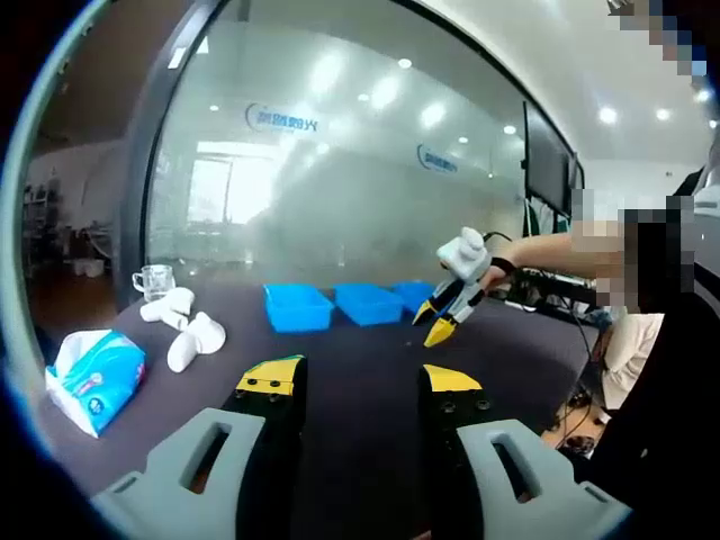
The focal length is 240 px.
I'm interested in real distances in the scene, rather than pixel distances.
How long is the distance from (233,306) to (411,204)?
70.9 cm

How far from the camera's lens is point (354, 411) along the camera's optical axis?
0.235m

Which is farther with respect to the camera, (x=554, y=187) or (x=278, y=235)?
(x=554, y=187)

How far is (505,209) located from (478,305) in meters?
0.795

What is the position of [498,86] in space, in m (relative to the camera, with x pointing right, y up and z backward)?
(0.894, 1.188, -1.074)

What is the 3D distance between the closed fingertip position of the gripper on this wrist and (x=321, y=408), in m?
0.166

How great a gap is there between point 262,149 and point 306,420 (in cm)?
69.4

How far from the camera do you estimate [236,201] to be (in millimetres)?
606

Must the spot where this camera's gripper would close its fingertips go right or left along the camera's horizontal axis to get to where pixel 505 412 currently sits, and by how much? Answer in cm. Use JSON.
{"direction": "right", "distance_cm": 18.2}

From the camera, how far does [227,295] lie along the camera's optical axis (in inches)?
22.39

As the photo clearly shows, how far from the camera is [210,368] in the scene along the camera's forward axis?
0.255 m

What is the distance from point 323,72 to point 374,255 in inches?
27.70

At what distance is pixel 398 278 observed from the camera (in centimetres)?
91.5

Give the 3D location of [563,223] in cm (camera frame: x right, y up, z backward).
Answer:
(115.9, 23.1, -102.5)

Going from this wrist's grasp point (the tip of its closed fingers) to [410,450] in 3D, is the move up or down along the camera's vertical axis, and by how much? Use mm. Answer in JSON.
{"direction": "down", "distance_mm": 134}

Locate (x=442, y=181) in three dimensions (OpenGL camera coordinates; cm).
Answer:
(33.1, 34.9, -94.7)

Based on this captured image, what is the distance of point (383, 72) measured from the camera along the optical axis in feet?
2.377

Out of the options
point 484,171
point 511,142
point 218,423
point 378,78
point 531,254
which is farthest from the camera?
point 511,142

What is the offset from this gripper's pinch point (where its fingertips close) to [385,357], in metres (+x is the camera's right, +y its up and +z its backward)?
(0.035, -0.107, -0.250)

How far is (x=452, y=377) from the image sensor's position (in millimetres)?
88

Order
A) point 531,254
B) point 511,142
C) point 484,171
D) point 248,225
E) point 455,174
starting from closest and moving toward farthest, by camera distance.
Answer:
point 531,254, point 248,225, point 455,174, point 484,171, point 511,142

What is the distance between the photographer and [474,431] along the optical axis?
2.15 inches

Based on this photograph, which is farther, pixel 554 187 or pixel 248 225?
pixel 554 187

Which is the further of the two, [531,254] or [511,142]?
[511,142]

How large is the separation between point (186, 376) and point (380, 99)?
977 millimetres

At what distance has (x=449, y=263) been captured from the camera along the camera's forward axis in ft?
1.222

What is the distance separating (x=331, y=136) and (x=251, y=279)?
1.713 feet
